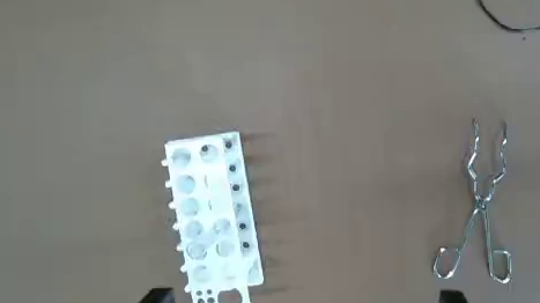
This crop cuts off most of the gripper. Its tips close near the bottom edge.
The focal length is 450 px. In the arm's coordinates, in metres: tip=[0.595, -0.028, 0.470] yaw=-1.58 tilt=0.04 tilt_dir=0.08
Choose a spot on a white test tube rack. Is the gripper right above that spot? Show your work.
White test tube rack: at (211, 227)
Going straight down, the gripper lands at: (335, 158)
Gap right in the image ≈ -0.149 m
Gap up in the image ≈ -0.072 m
Image right, in the arm's axes = (cos(yaw), sin(yaw)) = (cos(-1.58), sin(-1.58)) = (-0.009, -1.000)
Image up, in the arm's axes = (-sin(yaw), cos(yaw)) = (1.000, -0.009)
Move = gap right · image right + gap up · image up = -0.149 · (-0.009, -1.000) + (-0.072) · (1.000, -0.009) = (-0.071, 0.150) m
New position = tip + move = (0.595, -0.028) + (-0.071, 0.150) = (0.524, 0.122) m
Length of the move = √((-0.071)² + 0.150²) = 0.166 m
Lined up (within 0.02 m)? 0.166 ≥ 0.02, so no
